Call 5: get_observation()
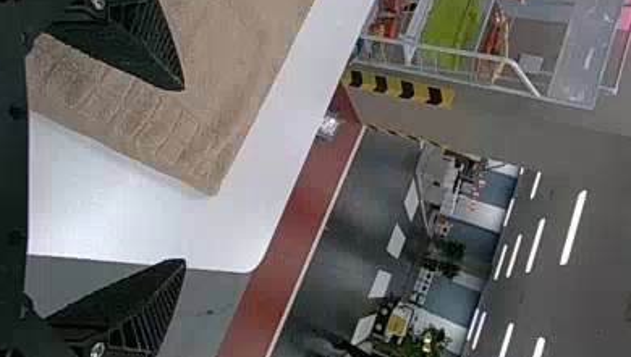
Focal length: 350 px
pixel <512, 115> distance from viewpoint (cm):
208
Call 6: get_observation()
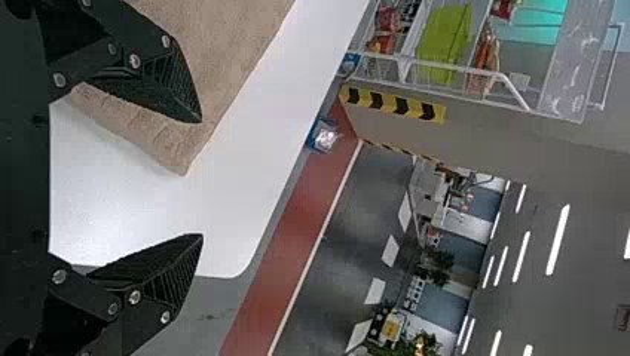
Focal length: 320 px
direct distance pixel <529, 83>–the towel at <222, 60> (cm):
229
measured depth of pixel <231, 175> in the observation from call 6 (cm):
43
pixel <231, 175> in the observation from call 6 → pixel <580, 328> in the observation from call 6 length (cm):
492
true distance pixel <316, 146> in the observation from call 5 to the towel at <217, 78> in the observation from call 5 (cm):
222
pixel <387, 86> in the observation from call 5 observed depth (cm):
242
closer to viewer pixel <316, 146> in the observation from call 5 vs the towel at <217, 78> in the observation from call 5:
towel at <217, 78> in the observation from call 5
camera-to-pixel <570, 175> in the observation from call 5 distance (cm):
246
